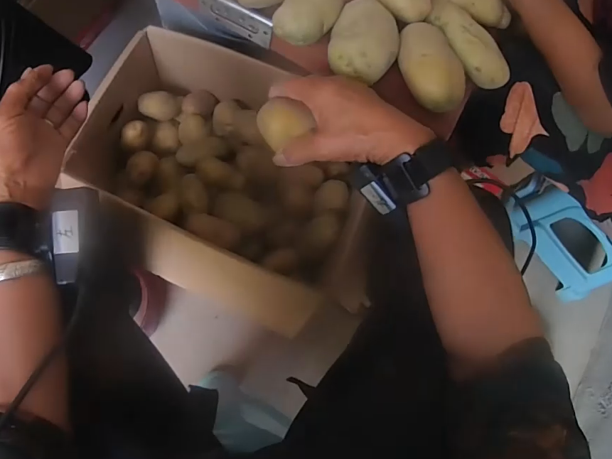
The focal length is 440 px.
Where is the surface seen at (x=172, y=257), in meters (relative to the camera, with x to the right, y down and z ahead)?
(-0.183, 0.038, 0.580)

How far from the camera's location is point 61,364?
260 millimetres

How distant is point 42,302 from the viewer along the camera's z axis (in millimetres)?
256

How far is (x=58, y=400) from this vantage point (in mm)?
252

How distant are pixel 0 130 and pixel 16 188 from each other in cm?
4.7

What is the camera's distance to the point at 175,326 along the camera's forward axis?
2.462 ft

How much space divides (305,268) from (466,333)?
385 millimetres

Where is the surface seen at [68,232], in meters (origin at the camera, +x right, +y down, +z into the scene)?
(-0.164, 0.001, 0.271)

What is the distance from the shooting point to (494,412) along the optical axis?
0.244 m

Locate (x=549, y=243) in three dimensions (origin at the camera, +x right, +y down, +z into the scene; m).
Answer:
(0.523, 0.023, 0.821)

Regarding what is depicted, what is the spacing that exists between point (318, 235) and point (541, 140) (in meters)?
0.344

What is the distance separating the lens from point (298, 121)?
0.357 meters

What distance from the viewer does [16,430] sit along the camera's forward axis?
0.209 meters

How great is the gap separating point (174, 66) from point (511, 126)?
523 mm

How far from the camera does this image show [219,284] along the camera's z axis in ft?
2.073

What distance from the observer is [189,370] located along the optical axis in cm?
75.6
